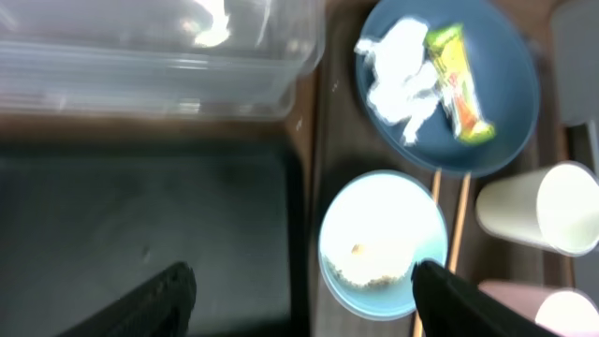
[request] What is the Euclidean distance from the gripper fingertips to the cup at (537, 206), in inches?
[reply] 10.2 in
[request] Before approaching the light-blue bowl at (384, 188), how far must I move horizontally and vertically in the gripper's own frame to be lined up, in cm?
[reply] right 7.7 cm, down 6.9 cm
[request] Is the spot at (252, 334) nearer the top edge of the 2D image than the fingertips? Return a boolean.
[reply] false
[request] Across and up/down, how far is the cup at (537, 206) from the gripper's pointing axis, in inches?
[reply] right 7.9 in, down 2.7 in
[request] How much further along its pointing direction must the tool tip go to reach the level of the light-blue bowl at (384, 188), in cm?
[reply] 17.7 cm
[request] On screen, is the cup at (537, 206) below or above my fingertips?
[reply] above
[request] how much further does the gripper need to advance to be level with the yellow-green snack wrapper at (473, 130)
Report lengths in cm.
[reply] 24.2 cm
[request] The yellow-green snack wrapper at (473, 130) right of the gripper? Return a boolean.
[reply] true
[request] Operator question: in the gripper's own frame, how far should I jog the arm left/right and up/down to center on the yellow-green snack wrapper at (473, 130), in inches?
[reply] right 7.3 in, down 1.4 in
